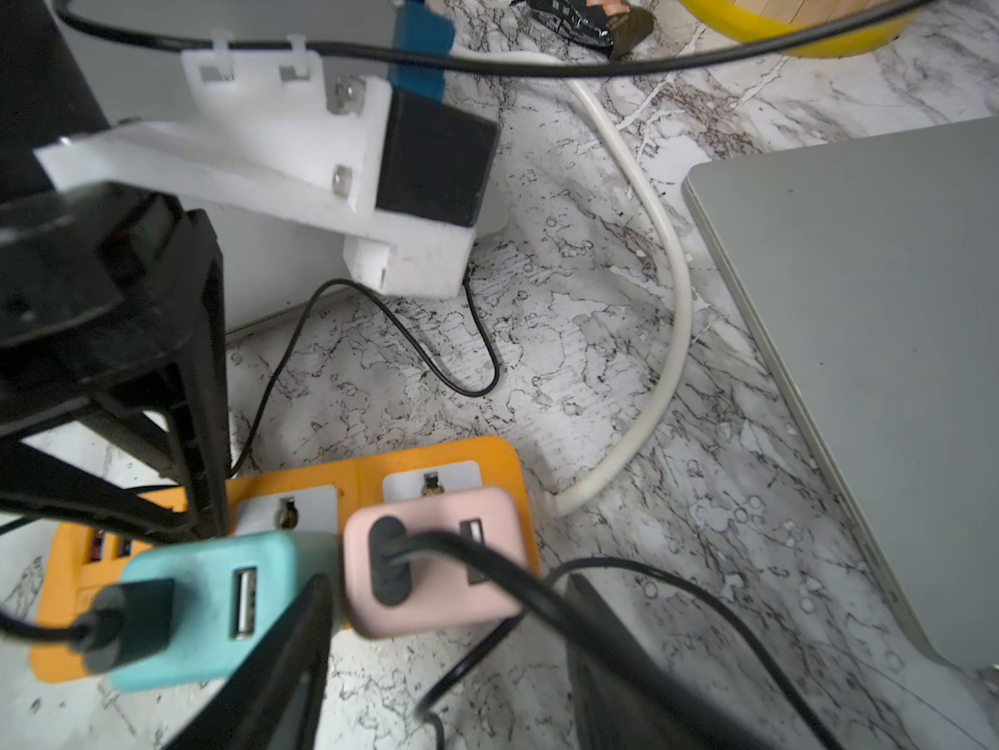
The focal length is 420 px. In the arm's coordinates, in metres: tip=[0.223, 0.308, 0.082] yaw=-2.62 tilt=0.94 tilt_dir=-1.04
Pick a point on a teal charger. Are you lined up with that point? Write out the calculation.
Teal charger: pixel (240, 579)
Spot straight below the gripper: (453, 605)
Offset right in the image ~ -0.046 m
Offset up in the image ~ 0.004 m
Image right, in the arm's axes = (cos(yaw), sin(yaw)) = (cos(-2.62), sin(-2.62)) = (-0.867, -0.498)
Image up, in the arm's axes = (-sin(yaw), cos(yaw)) = (0.498, -0.867)
Move = offset right * image right + offset up * image up = -0.046 * (-0.867, -0.498) + 0.004 * (0.498, -0.867) = (0.042, 0.019) m
Target = tip + move = (0.223, 0.308) + (0.042, 0.019) = (0.265, 0.327) m
Length of the move = sqrt(0.042**2 + 0.019**2) = 0.046 m
Lined up (within 0.02 m)? 0.046 >= 0.02, so no
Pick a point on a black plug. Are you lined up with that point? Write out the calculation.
Black plug: pixel (128, 618)
Spot straight below the gripper: (453, 605)
Offset right in the image ~ -0.062 m
Offset up in the image ~ -0.002 m
Image right, in the arm's axes = (cos(yaw), sin(yaw)) = (cos(-2.62), sin(-2.62)) = (-0.867, -0.498)
Image up, in the arm's axes = (-sin(yaw), cos(yaw)) = (0.498, -0.867)
Move = offset right * image right + offset up * image up = -0.062 * (-0.867, -0.498) + (-0.002) * (0.498, -0.867) = (0.053, 0.033) m
Target = tip + move = (0.223, 0.308) + (0.053, 0.033) = (0.276, 0.341) m
Length of the move = sqrt(0.053**2 + 0.033**2) = 0.062 m
Lined up (within 0.02 m)? 0.062 >= 0.02, so no
